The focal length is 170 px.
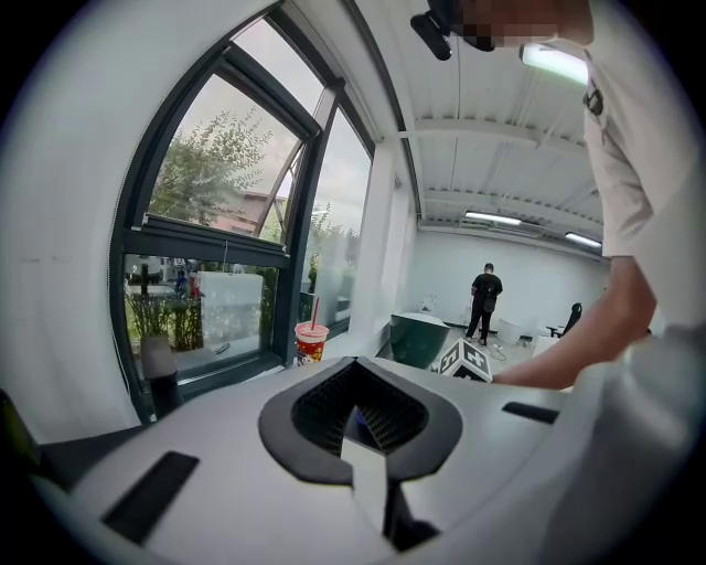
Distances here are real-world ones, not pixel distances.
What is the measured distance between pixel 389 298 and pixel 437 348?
101.2 centimetres

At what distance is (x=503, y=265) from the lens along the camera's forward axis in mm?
3331

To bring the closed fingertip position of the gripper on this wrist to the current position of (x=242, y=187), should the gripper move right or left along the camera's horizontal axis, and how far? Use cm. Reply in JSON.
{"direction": "left", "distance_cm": 52.6}

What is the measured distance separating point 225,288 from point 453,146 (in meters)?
2.912

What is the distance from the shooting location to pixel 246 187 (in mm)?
642

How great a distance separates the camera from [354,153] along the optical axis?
151.5cm

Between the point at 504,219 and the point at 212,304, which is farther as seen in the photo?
the point at 504,219

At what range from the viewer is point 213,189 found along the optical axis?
0.511 metres

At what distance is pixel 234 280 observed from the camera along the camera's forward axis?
2.436ft

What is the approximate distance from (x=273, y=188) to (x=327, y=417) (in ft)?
3.213

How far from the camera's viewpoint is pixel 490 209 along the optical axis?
2.880 meters

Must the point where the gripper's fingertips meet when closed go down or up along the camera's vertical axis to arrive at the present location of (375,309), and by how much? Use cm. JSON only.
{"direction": "down", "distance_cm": 27.4}

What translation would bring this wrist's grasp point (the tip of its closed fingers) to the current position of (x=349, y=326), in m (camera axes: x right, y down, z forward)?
(-0.070, 0.495, 1.704)

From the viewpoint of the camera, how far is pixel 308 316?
4.491 feet

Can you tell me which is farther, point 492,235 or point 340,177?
point 492,235

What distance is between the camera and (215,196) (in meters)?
0.528

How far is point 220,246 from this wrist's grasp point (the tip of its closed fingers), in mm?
687

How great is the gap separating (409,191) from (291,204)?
2.448 m

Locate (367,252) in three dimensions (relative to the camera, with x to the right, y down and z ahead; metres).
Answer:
(0.127, -0.242, 1.580)

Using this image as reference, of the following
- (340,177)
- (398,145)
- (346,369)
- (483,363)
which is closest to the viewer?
(346,369)

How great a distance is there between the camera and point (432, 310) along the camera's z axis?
3.921 metres

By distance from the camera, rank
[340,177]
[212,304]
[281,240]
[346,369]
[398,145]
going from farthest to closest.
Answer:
[398,145] → [340,177] → [281,240] → [212,304] → [346,369]

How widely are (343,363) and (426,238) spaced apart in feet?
15.064

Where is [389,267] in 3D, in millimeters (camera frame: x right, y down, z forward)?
(544, -149, 2526)

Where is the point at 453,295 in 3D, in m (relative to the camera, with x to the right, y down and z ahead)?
(2.463, 0.447, 3.758)

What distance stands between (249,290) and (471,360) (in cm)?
98.1

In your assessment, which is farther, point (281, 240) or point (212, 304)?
point (281, 240)
